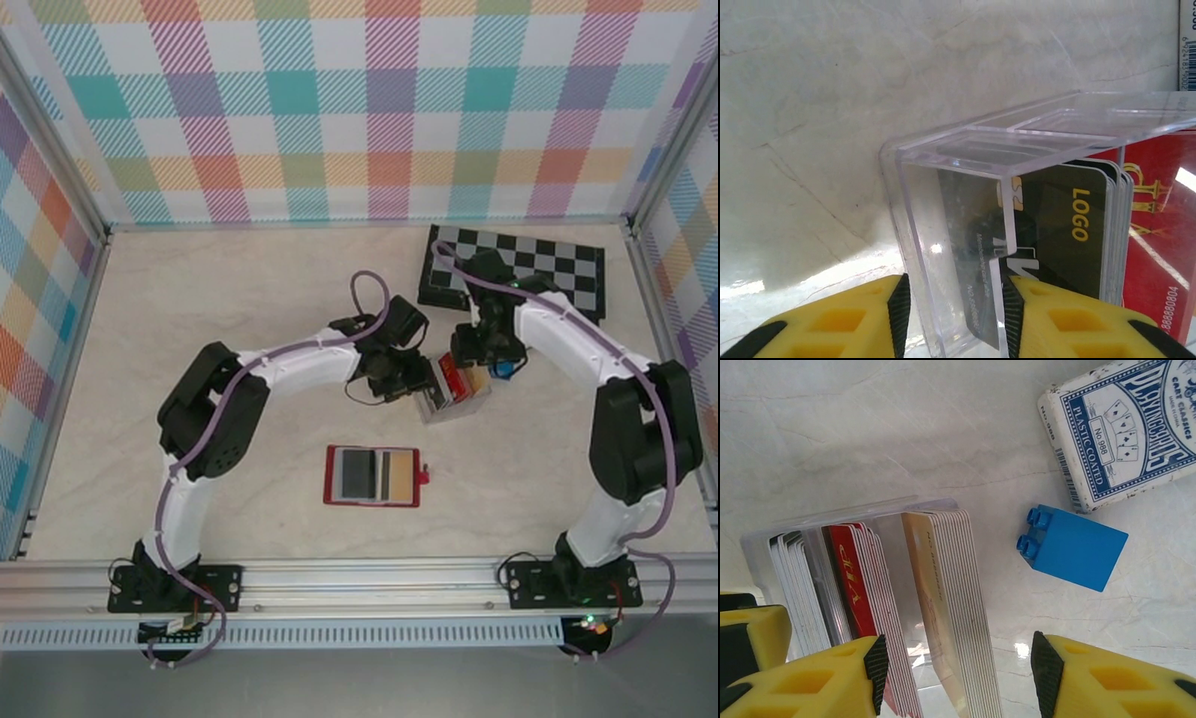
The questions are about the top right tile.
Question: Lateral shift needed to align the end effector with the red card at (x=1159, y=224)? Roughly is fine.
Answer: right 6cm

